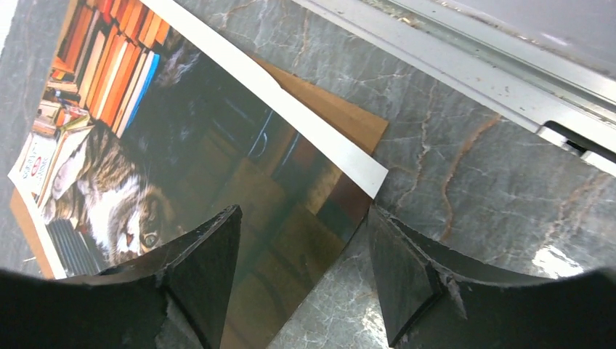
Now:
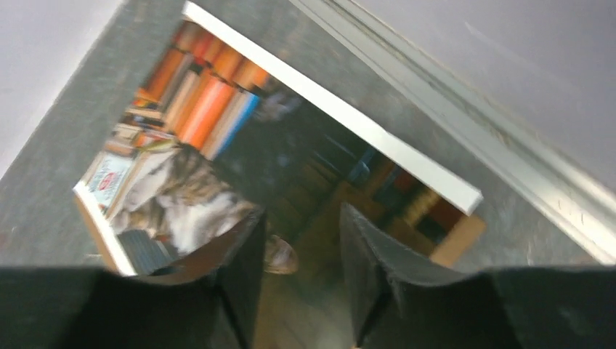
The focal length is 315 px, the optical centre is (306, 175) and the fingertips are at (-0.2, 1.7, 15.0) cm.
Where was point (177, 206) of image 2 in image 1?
[93, 193]
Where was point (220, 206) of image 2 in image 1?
[129, 191]
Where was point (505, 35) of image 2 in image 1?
out of view
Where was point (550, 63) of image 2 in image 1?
out of view
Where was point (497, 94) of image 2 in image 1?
out of view
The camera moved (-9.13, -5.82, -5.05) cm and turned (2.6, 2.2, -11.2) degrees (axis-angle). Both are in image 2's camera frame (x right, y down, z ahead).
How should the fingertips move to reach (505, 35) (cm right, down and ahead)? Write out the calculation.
In image 1: out of view, so can't triangulate
Depth ≈ 16.3 cm
Right of the camera ≈ 10.4 cm
Down from the camera ≈ -7.4 cm
From the fingertips = (right, down, depth) - fingertips = (10.4, -7.4, 16.3) - (-0.2, 1.7, 15.0) = (10.6, -9.1, 1.3) cm
Would closing now pinch that exact spot? no
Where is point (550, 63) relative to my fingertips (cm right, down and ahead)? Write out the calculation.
In image 1: out of view, so can't triangulate
Depth ≈ 14.9 cm
Right of the camera ≈ 11.7 cm
Down from the camera ≈ -5.4 cm
From the fingertips = (right, down, depth) - fingertips = (11.7, -5.4, 14.9) - (-0.2, 1.7, 15.0) = (11.9, -7.1, -0.1) cm
Would closing now pinch that exact spot? no
